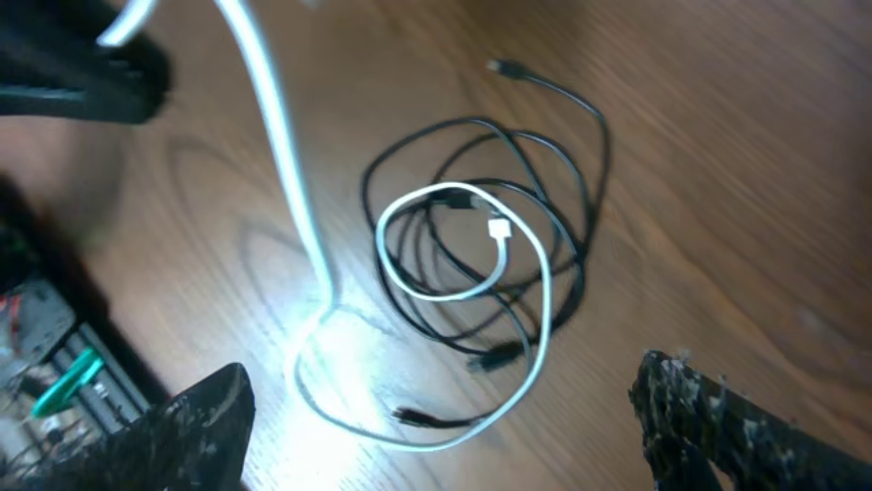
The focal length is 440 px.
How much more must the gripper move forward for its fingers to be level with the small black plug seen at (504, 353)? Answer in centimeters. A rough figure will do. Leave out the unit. 21
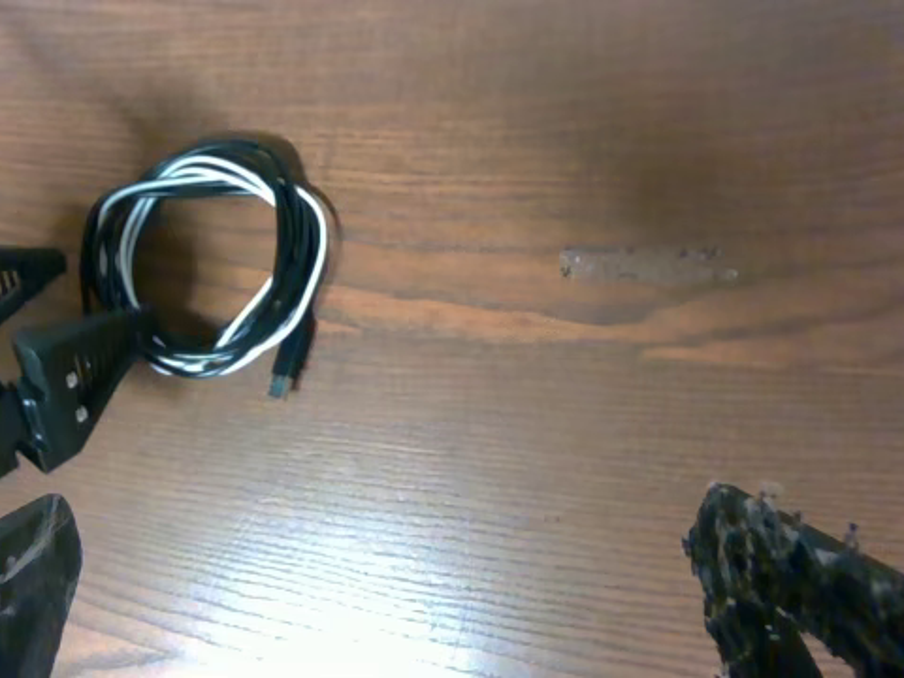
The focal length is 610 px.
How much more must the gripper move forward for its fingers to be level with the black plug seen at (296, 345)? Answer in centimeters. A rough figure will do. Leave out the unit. 22
